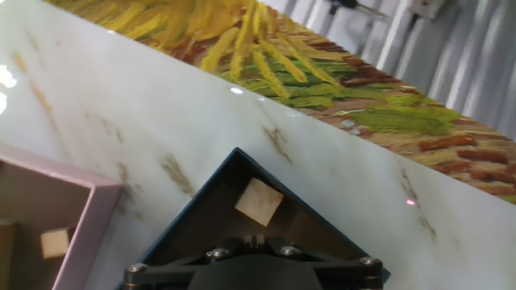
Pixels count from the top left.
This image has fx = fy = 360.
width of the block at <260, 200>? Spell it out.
thirty millimetres

